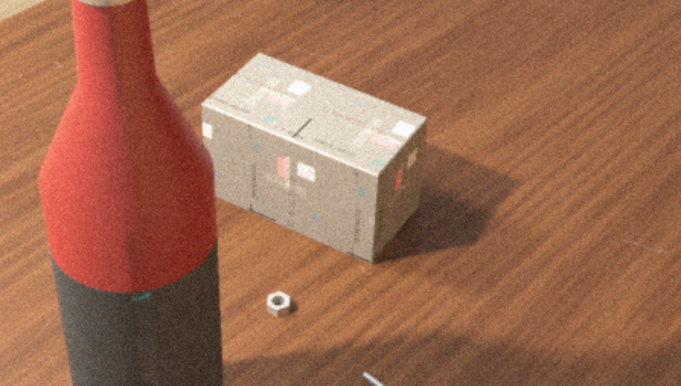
Depth reading at the box near (314, 156) in centimeters? No need to be exact. Leave out the unit.
=> 73
What's the distance from my viewpoint to pixel (310, 278) in centimeters? No need to be exact. Leave out the unit.
=> 75
Estimate, in the real 3D scene, the distance from pixel (171, 374) to the box near (314, 156). Give it in centimeters. No need to be exact. Leave out the unit.
=> 19
Can you tell if pixel (564, 212) is more than 44 cm away from the camera? True or false?
=> True
